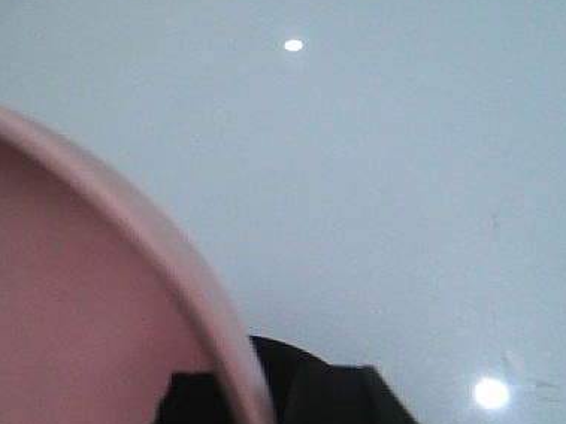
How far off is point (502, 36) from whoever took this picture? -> 0.559 meters
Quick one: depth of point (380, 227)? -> 0.461 meters
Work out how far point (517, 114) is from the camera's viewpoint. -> 0.502 meters
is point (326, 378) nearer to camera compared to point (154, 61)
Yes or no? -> Yes
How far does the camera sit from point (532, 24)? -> 0.559 meters
